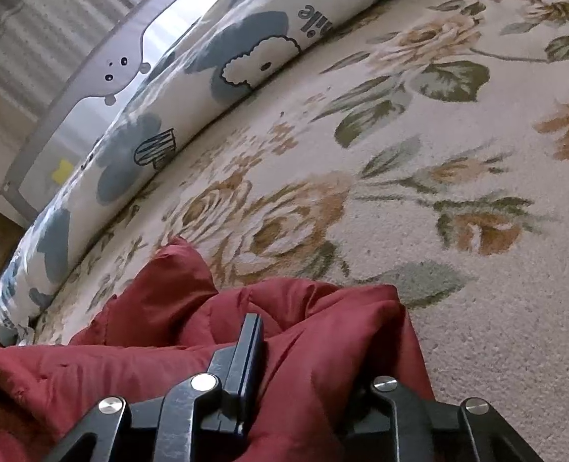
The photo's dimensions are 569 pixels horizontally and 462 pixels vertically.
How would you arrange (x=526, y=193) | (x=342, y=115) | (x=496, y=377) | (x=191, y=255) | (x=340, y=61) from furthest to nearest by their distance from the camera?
1. (x=340, y=61)
2. (x=342, y=115)
3. (x=191, y=255)
4. (x=526, y=193)
5. (x=496, y=377)

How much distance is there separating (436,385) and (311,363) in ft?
0.238

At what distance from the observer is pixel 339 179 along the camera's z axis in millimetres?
243

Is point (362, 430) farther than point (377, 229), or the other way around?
point (377, 229)

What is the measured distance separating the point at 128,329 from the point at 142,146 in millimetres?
440

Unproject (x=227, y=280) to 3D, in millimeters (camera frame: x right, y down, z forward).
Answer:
(-47, 41, 255)

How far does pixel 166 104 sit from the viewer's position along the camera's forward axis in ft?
1.736

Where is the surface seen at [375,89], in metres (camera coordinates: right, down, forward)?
(0.095, -0.149, 0.292)

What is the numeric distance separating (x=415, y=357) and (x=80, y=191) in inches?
28.44

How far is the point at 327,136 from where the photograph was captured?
291 mm

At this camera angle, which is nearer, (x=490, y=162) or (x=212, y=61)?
(x=490, y=162)

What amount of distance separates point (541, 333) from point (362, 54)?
0.393 metres

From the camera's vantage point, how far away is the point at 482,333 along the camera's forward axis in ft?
0.384

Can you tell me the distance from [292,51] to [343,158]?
0.361m

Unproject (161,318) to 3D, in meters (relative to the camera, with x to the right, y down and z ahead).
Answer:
(-0.090, 0.062, 0.207)

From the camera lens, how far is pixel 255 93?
1.684 feet

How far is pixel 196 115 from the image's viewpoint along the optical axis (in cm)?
53.1

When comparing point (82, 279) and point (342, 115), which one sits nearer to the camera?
point (342, 115)

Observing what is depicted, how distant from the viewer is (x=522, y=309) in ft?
0.359

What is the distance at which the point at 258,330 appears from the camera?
0.362 ft

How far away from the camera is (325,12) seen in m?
0.467

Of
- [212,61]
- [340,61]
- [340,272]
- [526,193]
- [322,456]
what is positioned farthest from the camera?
[212,61]

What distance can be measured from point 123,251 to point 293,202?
355mm
